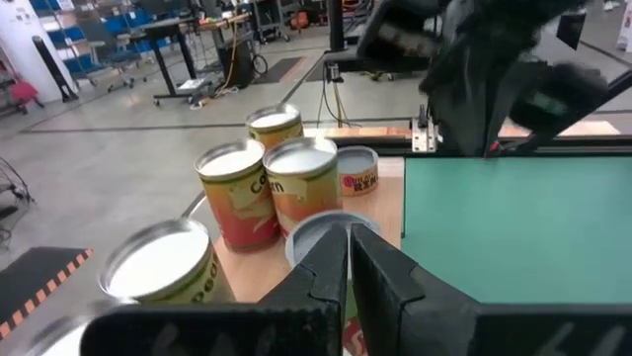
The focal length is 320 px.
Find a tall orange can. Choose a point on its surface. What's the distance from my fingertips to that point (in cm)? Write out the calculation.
Where the fingertips would meet: at (348, 237), depth ≈ 11.0 cm
Tall orange can: at (301, 161), depth ≈ 27.9 cm
Ahead = object depth − fingertip depth = 27.9 − 11.0 = 16.9 cm
Right of the fingertips ≈ -2.5 cm
Down from the fingertips ≈ -3.6 cm
Total distance = √(ahead² + right² + down²) = √(16.9² + (-2.5)² + (-3.6)²) = 17.5 cm
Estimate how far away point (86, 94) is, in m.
5.078
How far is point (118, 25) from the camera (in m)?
4.820
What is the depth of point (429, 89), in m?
0.255
